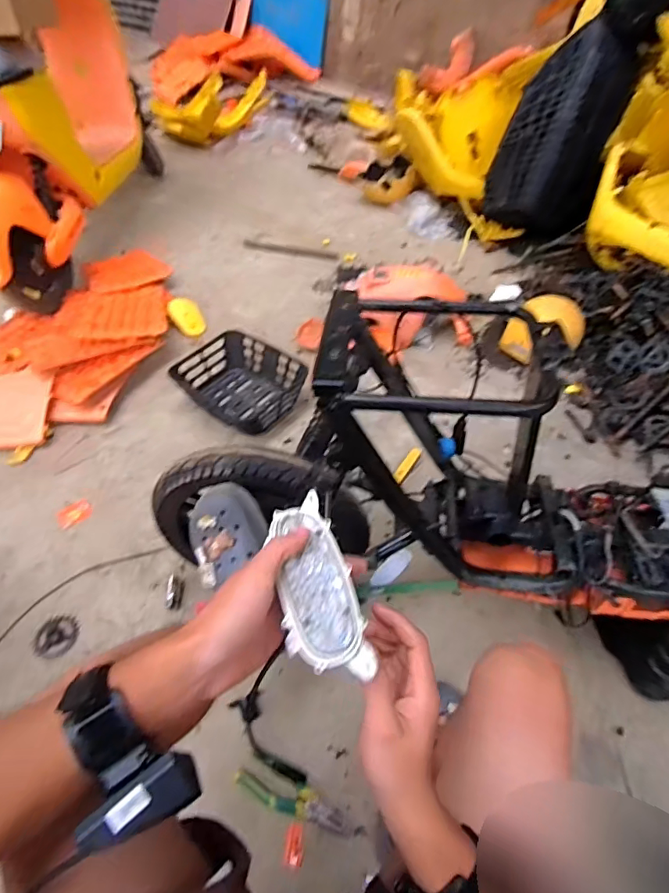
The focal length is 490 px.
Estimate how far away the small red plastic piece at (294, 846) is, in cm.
76.2
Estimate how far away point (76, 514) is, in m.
1.16
